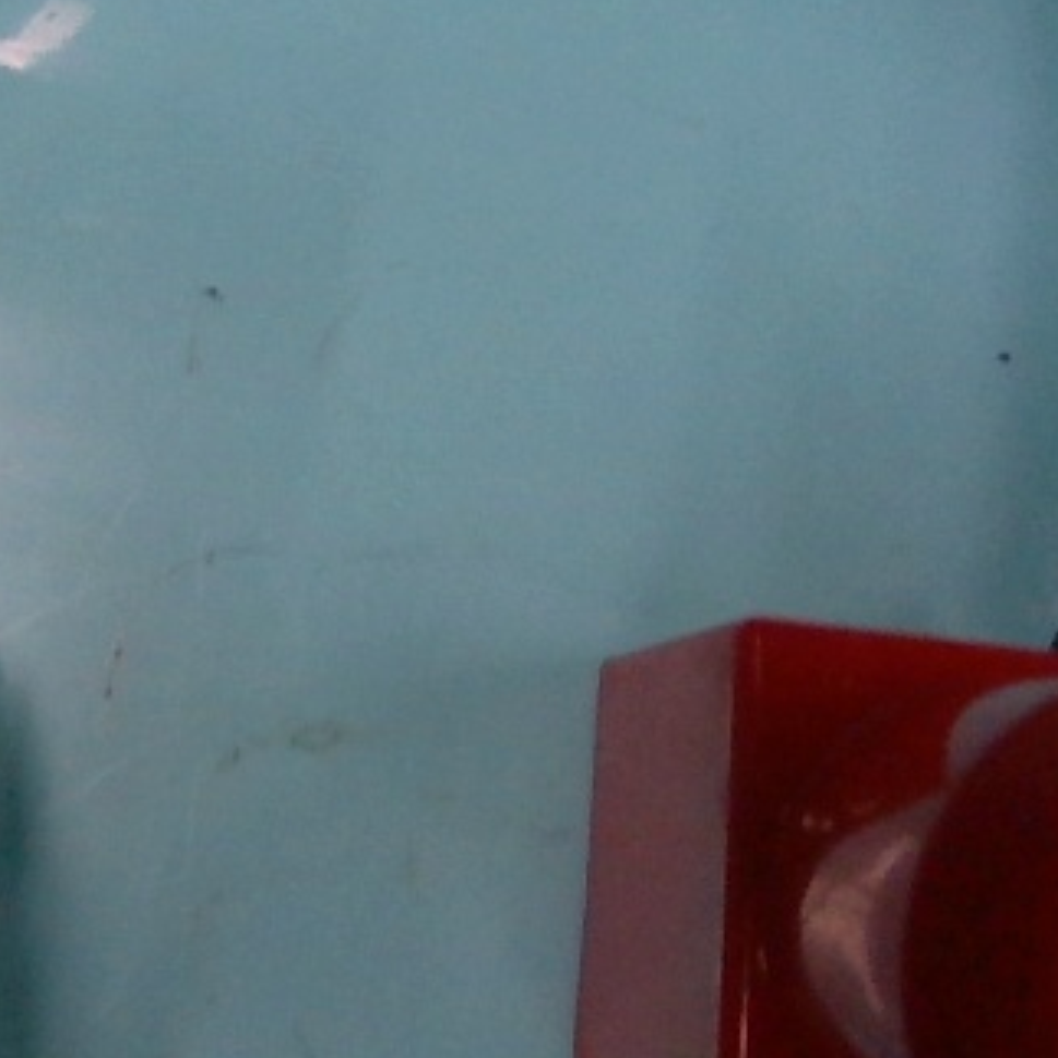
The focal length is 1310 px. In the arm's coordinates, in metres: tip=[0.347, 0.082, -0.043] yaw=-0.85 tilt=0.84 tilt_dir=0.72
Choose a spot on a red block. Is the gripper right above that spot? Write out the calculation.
Red block: pixel (994, 886)
Spot straight below the gripper: (470, 662)
Offset right in the picture: about 0.019 m
Offset up in the picture: about -0.013 m
Picture right, in the arm's axes = (cos(yaw), sin(yaw)) = (cos(-0.85), sin(-0.85)) = (0.660, -0.751)
Picture up, in the arm's axes = (-sin(yaw), cos(yaw)) = (0.751, 0.660)
Move = offset right * picture right + offset up * picture up = 0.019 * (0.660, -0.751) + (-0.013) * (0.751, 0.660) = (0.003, -0.023) m
Goal = tip + move = (0.347, 0.082) + (0.003, -0.023) = (0.350, 0.059) m
Distance to move = sqrt(0.003^2 + (-0.023)^2) = 0.023 m
Lined up (within 0.02 m)? 0.023 >= 0.02, so no
